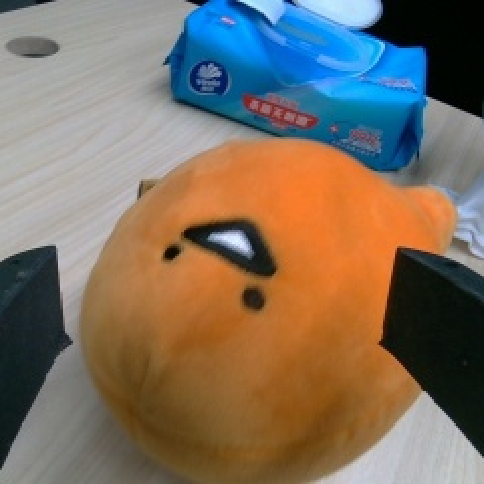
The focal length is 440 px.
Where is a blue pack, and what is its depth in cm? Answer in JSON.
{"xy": [299, 75], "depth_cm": 32.4}
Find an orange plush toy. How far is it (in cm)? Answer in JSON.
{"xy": [255, 388], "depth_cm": 11.0}
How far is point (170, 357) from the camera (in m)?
0.11
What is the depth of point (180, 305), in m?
0.11
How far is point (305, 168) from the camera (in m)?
0.14
